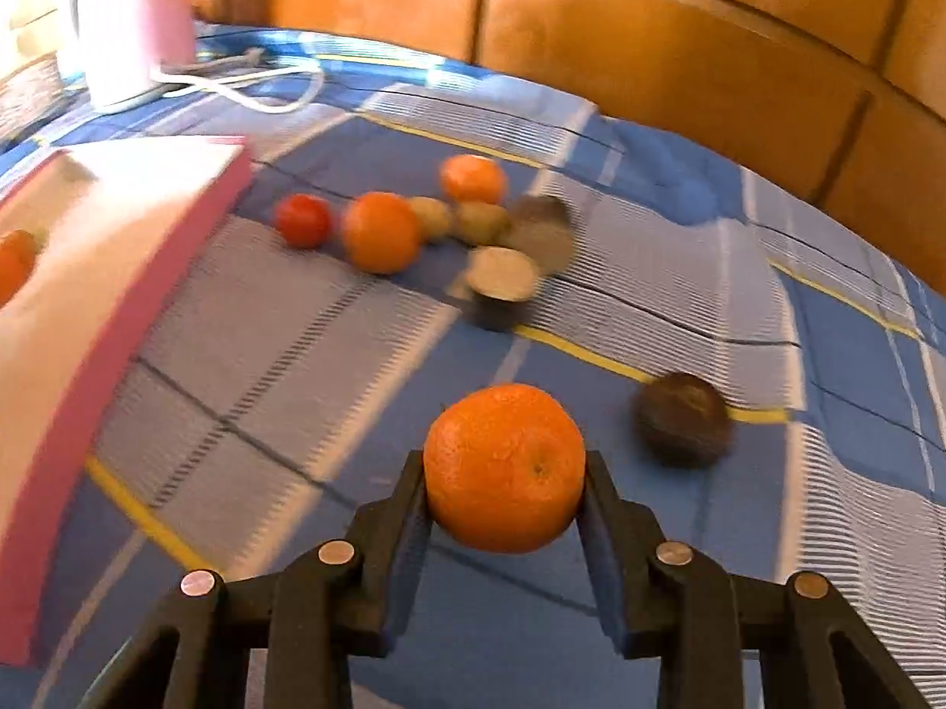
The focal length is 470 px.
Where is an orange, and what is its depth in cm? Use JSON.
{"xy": [503, 454], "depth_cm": 9.8}
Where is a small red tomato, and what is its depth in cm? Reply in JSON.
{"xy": [303, 218], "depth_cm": 21.6}
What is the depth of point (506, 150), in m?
0.33
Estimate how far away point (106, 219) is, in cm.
21.1
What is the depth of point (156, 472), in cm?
12.8
